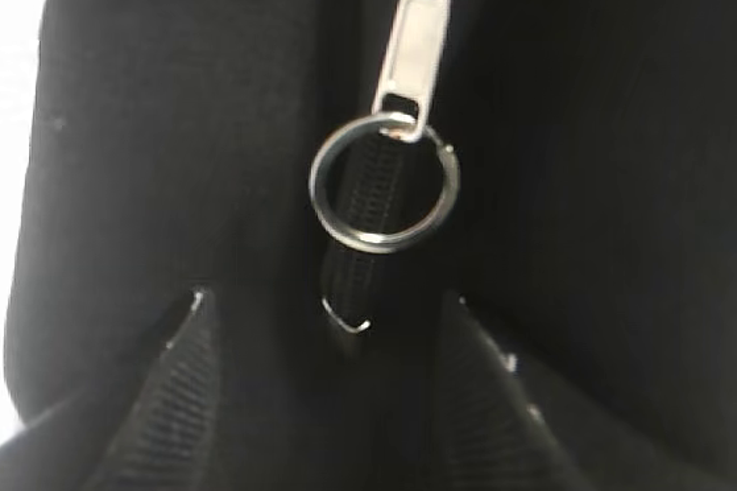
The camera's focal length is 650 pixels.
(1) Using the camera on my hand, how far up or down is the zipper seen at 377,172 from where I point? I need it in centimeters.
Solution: up by 4
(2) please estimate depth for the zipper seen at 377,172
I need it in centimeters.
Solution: 11
